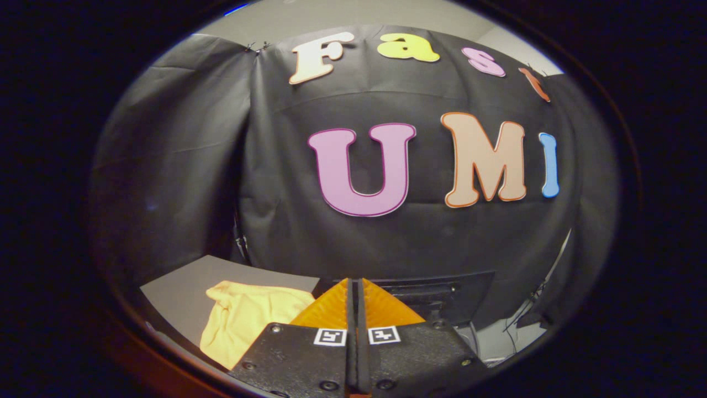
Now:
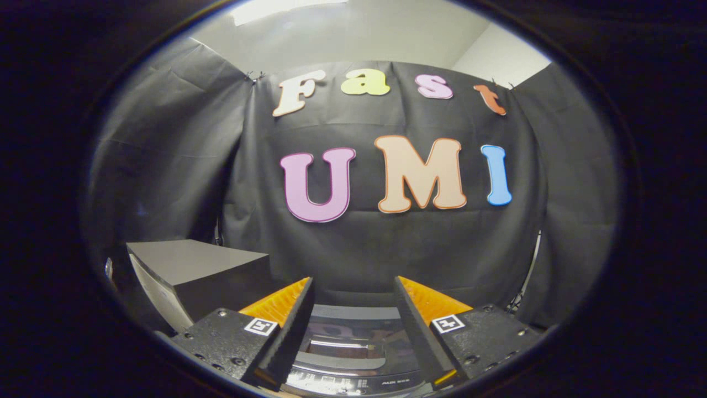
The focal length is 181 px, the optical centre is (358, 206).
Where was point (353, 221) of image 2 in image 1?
[409, 215]
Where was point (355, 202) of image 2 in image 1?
[413, 192]
